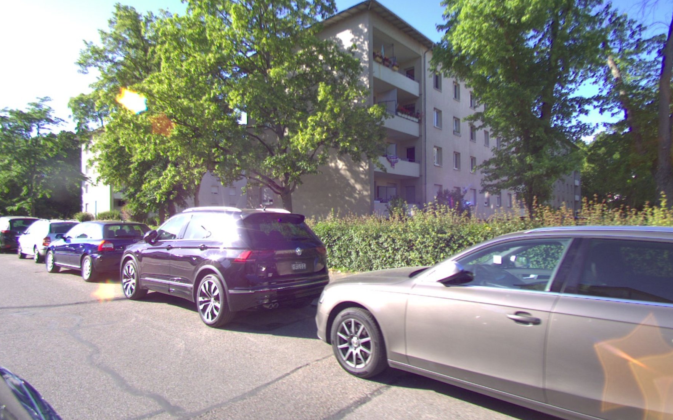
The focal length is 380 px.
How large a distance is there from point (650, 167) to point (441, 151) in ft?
42.2

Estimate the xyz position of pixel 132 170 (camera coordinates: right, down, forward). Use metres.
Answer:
(-14.66, -2.78, 27.26)

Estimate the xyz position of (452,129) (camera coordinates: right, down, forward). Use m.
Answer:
(9.28, -6.27, 30.35)

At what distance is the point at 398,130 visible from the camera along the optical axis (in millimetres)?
24616

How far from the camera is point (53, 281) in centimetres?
843

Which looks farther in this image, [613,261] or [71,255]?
[71,255]

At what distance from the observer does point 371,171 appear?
71.9 feet

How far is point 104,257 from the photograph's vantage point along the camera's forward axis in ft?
27.7

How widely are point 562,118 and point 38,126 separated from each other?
43.7m

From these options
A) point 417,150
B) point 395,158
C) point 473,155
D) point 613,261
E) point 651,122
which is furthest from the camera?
point 473,155

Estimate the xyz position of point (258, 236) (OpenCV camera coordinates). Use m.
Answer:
(-1.05, 0.35, 5.10)

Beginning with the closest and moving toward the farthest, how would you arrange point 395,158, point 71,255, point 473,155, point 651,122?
point 71,255, point 651,122, point 395,158, point 473,155

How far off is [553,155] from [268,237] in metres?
15.6

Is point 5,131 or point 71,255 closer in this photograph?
point 71,255

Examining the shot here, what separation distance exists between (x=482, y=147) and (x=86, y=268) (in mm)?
33220

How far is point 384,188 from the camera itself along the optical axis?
24.9m

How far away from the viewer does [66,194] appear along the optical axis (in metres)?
61.8

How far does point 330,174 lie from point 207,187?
41.3 metres

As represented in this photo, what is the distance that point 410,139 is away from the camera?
27.0 meters

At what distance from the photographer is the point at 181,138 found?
60.5 feet

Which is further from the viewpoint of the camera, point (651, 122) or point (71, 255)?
point (651, 122)

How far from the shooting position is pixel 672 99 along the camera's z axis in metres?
16.5

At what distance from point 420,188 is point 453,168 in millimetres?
5339
